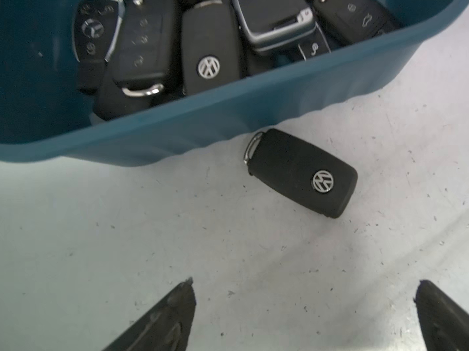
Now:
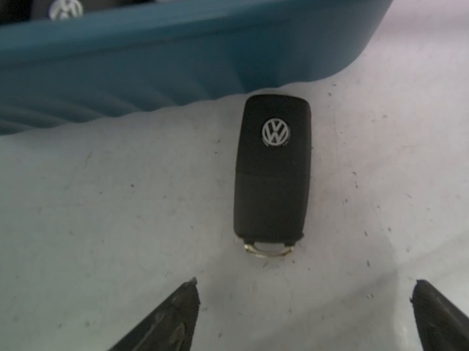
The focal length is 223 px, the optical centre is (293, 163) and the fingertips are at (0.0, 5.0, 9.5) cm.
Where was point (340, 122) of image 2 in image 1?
[392, 115]
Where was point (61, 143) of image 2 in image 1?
[186, 163]
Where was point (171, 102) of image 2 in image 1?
[267, 123]
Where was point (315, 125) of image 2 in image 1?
[372, 120]
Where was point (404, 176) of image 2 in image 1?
[448, 148]
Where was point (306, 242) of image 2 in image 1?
[382, 208]
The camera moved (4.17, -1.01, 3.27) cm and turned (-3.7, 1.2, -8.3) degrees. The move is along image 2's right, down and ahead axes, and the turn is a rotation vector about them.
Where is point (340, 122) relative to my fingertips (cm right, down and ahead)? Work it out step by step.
Same point in image 1: (392, 115)
Lens distortion: small
Without the rotation = (392, 115) rotated by (3.7, -1.2, 8.3) degrees = (395, 115)
Shift in x = 395 − 340 = 55 px
Pixels from centre = 395 − 293 = 102 px
Depth = (focal length × move right − pixels from centre × move ahead) ÷ shift = (223 × 4.17 − 102 × 3.27) ÷ 55 = (929.91 − 333.54) ÷ 55 = 596.37 ÷ 55 = 10.8 cm
Right of the camera ≈ 2.3 cm
Down from the camera ≈ -1.8 cm
Offset = (right, down, depth) − fingertips = (2.3, -1.8, 10.8) − (0.0, 5.0, 9.5) = (2.3, -6.8, 1.3) cm
Between the fingers? no
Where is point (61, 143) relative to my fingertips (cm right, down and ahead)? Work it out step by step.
Same point in image 1: (186, 163)
Lens distortion: small
Without the rotation = (186, 163) rotated by (3.7, -1.2, 8.3) degrees = (182, 133)
Shift in x = 182 − 61 = 121 px
Pixels from centre = 182 − 293 = -111 px
Depth = (focal length × move right − pixels from centre × move ahead) ÷ shift = (223 × 4.17 − (-111) × 3.27) ÷ 121 = (929.91 − (-362.97)) ÷ 121 = 1292.88 ÷ 121 = 10.7 cm
Right of the camera = (x − centre x) × depth ÷ focal length = (61 − 293) × 10.7 ÷ 223 = -11.1 cm
Down from the camera = (y − centre y) × depth ÷ focal length = (143 − 163) × 10.7 ÷ 223 = -1.0 cm
Offset = (right, down, depth) − fingertips = (-11.1, -1.0, 10.7) − (0.0, 5.0, 9.5) = (-11.1, -6.0, 1.2) cm
Between the fingers? no
